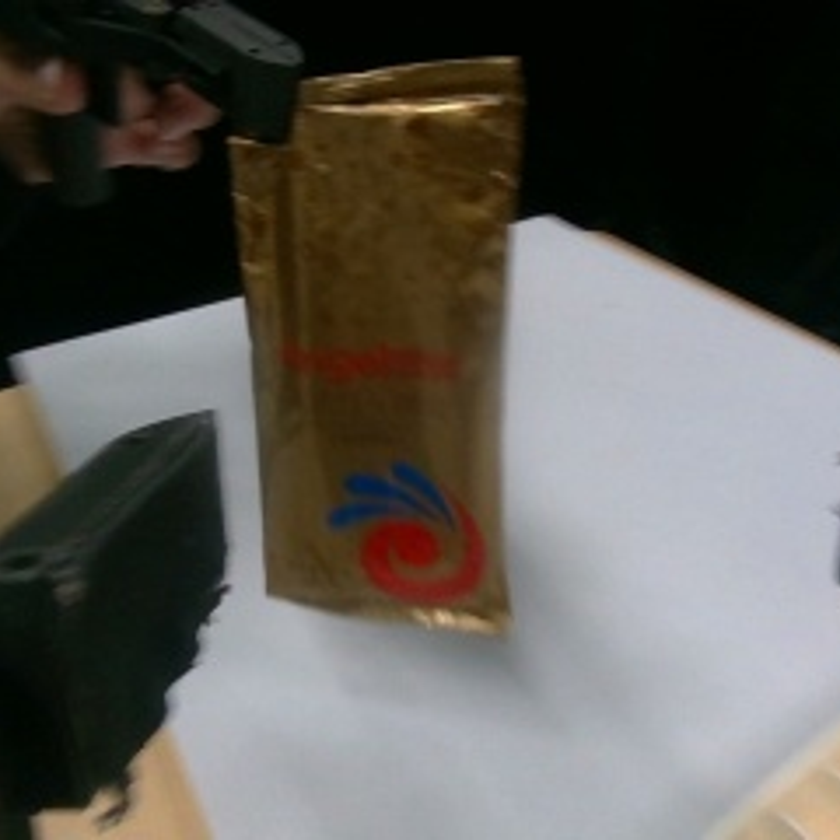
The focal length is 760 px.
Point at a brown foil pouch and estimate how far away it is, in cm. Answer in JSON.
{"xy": [379, 201], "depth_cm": 21.9}
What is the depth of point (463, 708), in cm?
32.4
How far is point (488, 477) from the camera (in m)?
0.257
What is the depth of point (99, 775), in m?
0.066
